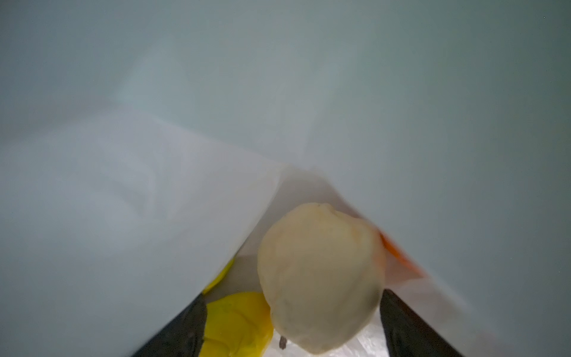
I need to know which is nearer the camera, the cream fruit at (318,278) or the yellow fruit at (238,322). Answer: the cream fruit
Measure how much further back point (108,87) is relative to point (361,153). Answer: 3.8 inches
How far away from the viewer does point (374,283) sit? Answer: 3.8 inches
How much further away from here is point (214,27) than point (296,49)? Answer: 1.4 inches
